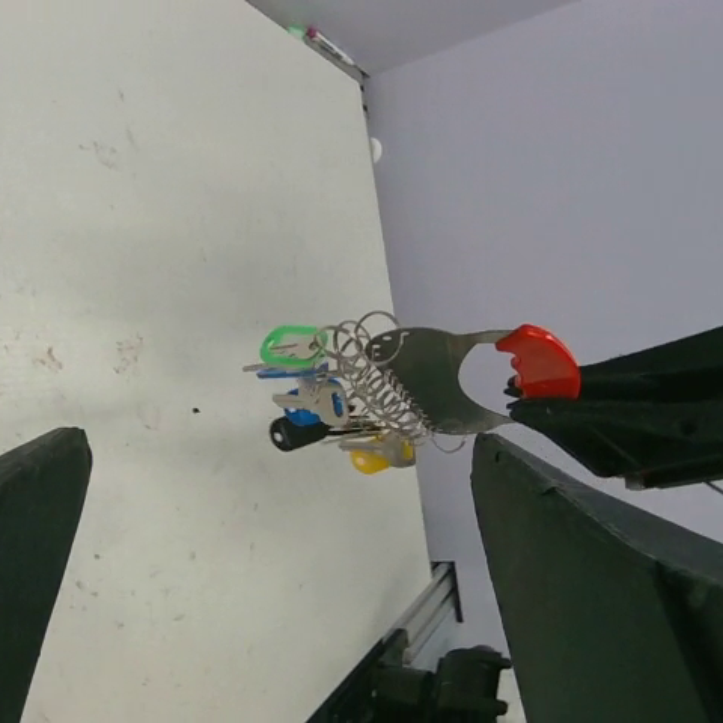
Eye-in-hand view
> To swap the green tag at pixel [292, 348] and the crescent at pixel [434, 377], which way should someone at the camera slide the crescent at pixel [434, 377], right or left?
left
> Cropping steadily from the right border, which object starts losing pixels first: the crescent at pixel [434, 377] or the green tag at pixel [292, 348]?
the crescent
